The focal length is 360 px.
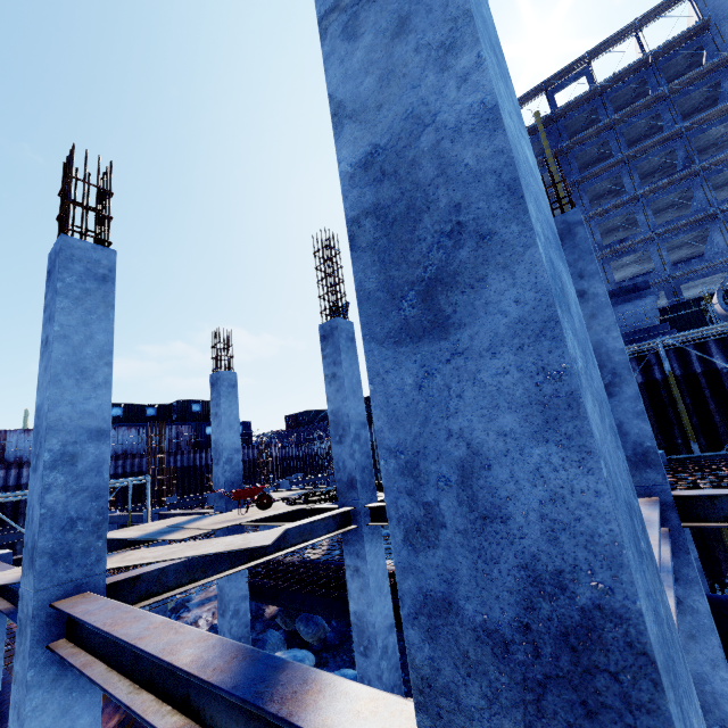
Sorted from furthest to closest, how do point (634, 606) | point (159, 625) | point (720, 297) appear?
1. point (720, 297)
2. point (159, 625)
3. point (634, 606)

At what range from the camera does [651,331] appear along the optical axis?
15055 mm

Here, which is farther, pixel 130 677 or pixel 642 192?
pixel 642 192

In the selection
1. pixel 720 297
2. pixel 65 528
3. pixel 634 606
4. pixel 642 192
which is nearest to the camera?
pixel 634 606

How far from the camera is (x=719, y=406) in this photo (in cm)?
1112

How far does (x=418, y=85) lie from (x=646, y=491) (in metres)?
5.43

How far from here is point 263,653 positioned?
2049 mm

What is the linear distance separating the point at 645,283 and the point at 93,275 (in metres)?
19.6

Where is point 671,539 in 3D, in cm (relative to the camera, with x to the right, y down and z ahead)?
(373, 213, 442)

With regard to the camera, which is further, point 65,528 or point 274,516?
point 274,516

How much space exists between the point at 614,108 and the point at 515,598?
2031 inches

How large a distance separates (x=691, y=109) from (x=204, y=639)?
167ft

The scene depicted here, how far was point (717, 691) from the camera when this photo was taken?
159 inches

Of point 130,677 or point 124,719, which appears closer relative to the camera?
point 130,677

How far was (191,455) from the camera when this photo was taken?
29.4 m

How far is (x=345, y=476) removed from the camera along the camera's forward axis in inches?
304

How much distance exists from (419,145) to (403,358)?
718 millimetres

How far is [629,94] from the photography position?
3581cm

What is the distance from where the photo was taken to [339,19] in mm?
1546

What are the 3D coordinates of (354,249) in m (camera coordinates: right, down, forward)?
(-0.04, -0.42, 1.35)

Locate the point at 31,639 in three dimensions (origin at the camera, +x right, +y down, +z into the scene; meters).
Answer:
(-3.16, 2.62, 3.46)

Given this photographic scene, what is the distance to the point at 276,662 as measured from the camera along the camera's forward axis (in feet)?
6.34

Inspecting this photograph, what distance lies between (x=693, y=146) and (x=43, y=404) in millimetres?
45407
